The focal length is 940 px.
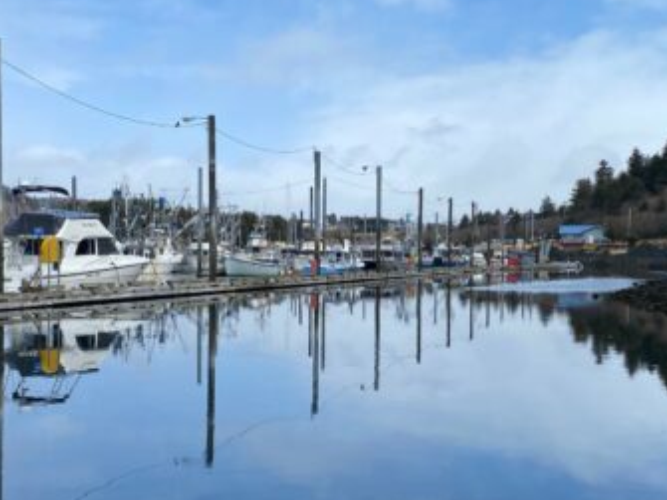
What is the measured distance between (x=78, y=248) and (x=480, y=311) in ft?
55.6

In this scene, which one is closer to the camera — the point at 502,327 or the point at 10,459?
the point at 10,459

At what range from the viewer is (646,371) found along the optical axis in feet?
62.9

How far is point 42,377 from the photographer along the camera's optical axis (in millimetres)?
16442

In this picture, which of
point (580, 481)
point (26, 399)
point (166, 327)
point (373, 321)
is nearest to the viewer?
point (580, 481)

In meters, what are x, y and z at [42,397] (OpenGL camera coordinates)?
(-4.47, -2.27, -14.41)

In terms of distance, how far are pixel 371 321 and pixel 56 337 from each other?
12031 mm

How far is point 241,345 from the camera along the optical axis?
22847 mm

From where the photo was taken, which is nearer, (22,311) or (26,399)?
(26,399)

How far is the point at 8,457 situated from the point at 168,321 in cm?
1822

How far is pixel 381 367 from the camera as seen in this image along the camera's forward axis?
19.5m

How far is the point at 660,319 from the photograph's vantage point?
33.4 metres

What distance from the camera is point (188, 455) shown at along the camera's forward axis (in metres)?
10.7

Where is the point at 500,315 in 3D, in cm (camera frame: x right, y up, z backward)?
(634, -250, -3567)

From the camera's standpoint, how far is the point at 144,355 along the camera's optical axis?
2015cm

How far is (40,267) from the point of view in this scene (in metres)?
35.8

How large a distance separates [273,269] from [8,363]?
46.1 meters

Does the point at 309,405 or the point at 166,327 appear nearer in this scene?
the point at 309,405

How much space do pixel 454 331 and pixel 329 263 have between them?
48.5m

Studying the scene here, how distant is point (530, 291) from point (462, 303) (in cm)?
1396

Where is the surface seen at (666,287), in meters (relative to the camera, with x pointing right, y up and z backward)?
(17.45, -2.01, -49.44)

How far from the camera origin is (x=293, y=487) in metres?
9.30

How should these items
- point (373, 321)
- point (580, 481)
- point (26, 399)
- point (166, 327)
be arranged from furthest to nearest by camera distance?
point (373, 321)
point (166, 327)
point (26, 399)
point (580, 481)
